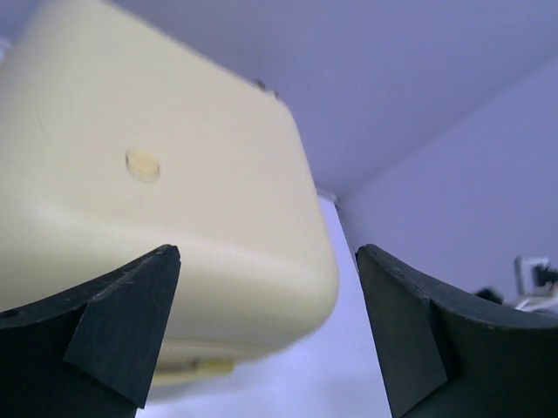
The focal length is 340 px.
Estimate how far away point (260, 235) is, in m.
0.317
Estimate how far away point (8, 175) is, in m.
0.194
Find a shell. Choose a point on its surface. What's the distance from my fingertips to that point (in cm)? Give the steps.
Where the fingertips would meet: at (266, 244), depth ≈ 14.9 cm
Shell: at (157, 174), depth ≈ 27.0 cm
Forward = object depth - fingertip depth = 27.0 - 14.9 = 12.1 cm
Right of the fingertips ≈ -9.2 cm
Down from the fingertips ≈ -4.3 cm
Total distance = sqrt(forward^2 + right^2 + down^2) = sqrt(12.1^2 + (-9.2)^2 + (-4.3)^2) = 15.8 cm
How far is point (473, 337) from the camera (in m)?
0.062
